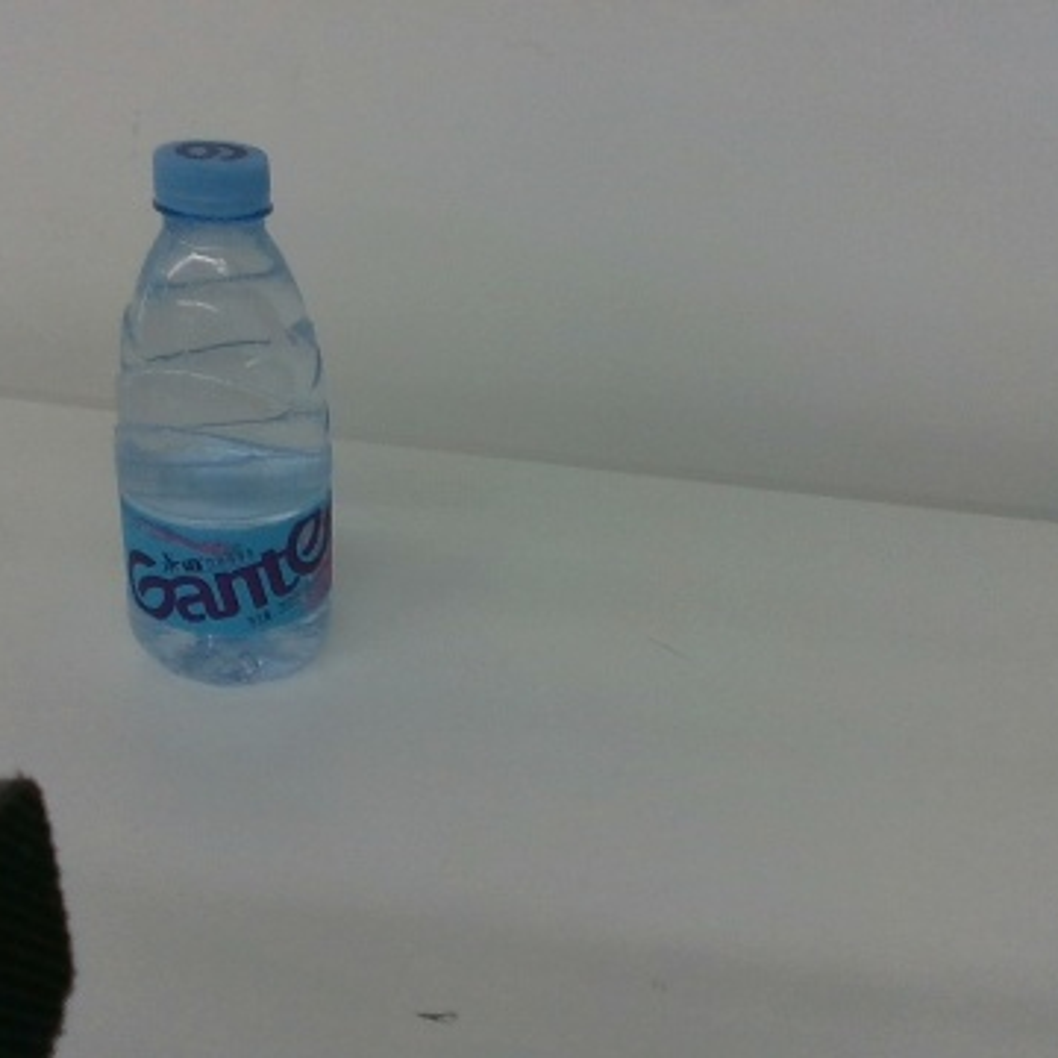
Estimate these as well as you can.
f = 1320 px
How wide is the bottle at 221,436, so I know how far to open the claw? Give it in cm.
Approximately 6.1cm
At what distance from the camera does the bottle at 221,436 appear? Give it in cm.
Approximately 38.5cm
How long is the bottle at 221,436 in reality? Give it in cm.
Approximately 16.3cm
